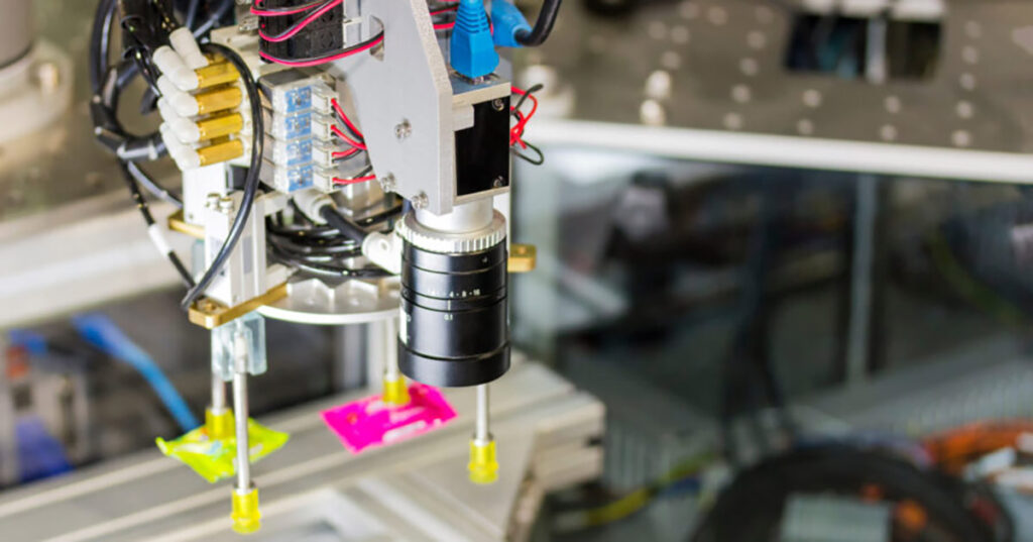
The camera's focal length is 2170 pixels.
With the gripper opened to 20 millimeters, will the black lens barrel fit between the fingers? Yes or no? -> No
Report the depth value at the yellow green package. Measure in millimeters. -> It's roughly 736 millimeters from the lens.
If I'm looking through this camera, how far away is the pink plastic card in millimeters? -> Looks like 751 millimeters.
